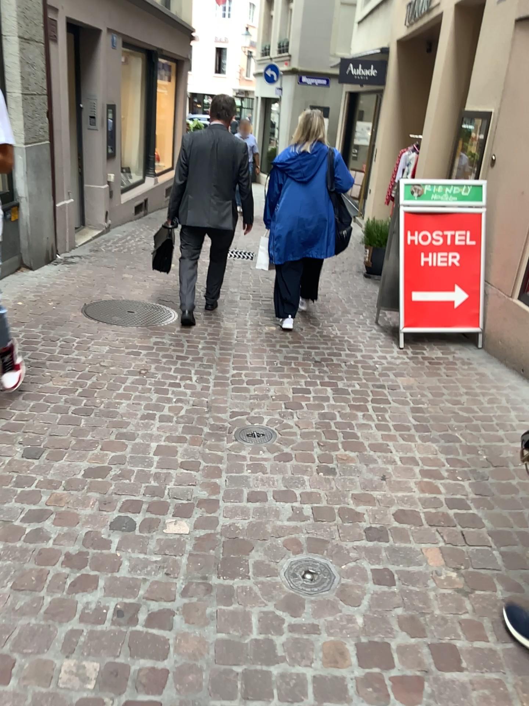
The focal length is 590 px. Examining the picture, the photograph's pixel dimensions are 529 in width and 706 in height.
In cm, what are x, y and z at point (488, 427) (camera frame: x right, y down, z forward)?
(116, 42, 302)

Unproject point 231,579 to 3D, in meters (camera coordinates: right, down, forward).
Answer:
(-0.11, 0.77, 1.93)

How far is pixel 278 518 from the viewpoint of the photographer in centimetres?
225

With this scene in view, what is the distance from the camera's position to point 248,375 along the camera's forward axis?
3.61 m

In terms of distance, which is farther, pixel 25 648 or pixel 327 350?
pixel 327 350

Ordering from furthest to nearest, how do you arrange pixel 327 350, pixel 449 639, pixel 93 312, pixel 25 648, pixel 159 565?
pixel 93 312, pixel 327 350, pixel 159 565, pixel 449 639, pixel 25 648

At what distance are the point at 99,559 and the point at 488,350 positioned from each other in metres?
3.23

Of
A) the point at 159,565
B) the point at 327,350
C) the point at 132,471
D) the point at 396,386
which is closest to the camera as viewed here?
the point at 159,565

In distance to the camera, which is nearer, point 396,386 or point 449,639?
point 449,639

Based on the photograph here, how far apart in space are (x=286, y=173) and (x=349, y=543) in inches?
114

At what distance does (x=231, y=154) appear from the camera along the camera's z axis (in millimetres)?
4211

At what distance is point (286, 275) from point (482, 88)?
6.44ft

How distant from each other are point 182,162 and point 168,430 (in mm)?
2190

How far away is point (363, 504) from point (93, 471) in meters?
1.12

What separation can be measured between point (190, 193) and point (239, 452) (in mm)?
2245

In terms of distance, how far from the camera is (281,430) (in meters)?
2.94

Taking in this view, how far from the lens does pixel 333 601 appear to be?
1856 millimetres

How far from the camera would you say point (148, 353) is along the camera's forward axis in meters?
3.81

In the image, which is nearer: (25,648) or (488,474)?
(25,648)

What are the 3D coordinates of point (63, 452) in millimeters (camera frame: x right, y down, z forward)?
(-872, 466, 2553)

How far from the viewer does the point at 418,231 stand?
421 centimetres

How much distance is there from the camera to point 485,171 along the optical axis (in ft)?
14.3

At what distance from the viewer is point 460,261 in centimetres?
430
